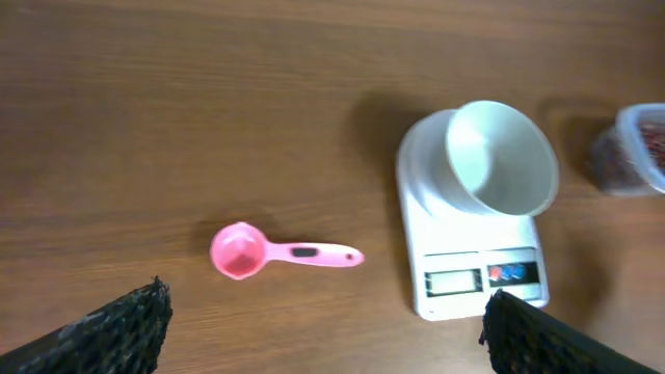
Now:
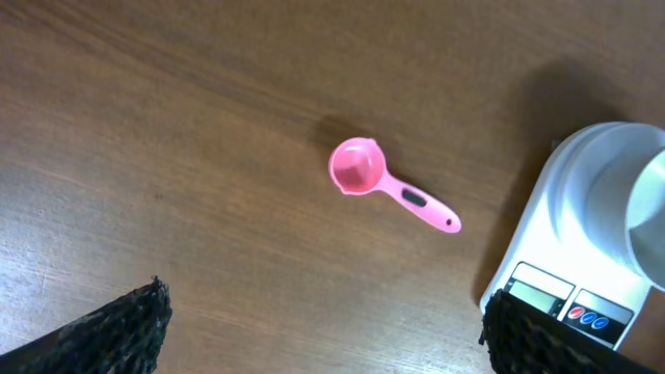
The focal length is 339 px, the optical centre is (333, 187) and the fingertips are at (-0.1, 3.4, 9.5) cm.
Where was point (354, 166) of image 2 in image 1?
[241, 251]
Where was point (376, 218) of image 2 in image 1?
[283, 287]
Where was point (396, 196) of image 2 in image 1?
[289, 259]
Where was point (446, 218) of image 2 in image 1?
[345, 255]
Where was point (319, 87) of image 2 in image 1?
[178, 203]
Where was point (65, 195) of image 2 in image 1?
out of view
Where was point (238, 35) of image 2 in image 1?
[84, 196]
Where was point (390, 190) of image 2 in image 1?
[281, 256]
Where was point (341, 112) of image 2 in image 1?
[208, 214]
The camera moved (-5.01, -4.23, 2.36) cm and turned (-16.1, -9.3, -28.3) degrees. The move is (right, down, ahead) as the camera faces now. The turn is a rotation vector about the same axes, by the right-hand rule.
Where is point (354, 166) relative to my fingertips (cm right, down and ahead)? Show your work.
Same point in image 1: (241, 251)
Lens distortion: small
With the camera's turn undone = (241, 251) rotated by (16.1, 9.3, 28.3) degrees = (300, 121)
Shift in x = 300 - 354 = -54 px
Pixels from centre = 300 - 333 = -33 px
Depth = (focal length × move right - pixels from centre × move ahead) / shift = (339 × (-5.01) - (-33) × 2.36) / (-54) = (-1698.39 - (-77.88)) / (-54) = -1620.51 / (-54) = 30.0 cm
Right of the camera = (x - centre x) × depth / focal length = (354 - 333) × 30.0 / 339 = 1.9 cm
Down from the camera = (y - centre y) × depth / focal length = (166 - 187) × 30.0 / 339 = -1.9 cm
From the fingertips = (right, down, depth) - fingertips = (1.9, -1.9, 30.0) - (-0.1, 3.4, 9.5) = (2.0, -5.3, 20.5) cm
Is that point where the fingertips would close? no
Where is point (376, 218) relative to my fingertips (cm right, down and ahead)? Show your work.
Same point in image 1: (283, 287)
Lens distortion: small
With the camera's turn undone = (283, 287) rotated by (16.1, 9.3, 28.3) degrees = (321, 171)
Shift in x = 321 - 376 = -55 px
Pixels from centre = 321 - 333 = -12 px
Depth = (focal length × move right - pixels from centre × move ahead) / shift = (339 × (-5.01) - (-12) × 2.36) / (-55) = (-1698.39 - (-28.32)) / (-55) = -1670.07 / (-55) = 30.4 cm
Right of the camera = (x - centre x) × depth / focal length = (376 - 333) × 30.4 / 339 = 3.9 cm
Down from the camera = (y - centre y) × depth / focal length = (218 - 187) × 30.4 / 339 = 2.8 cm
From the fingertips = (right, down, depth) - fingertips = (3.9, 2.8, 30.4) - (-0.1, 3.4, 9.5) = (4.0, -0.6, 20.9) cm
Is that point where the fingertips would close? no
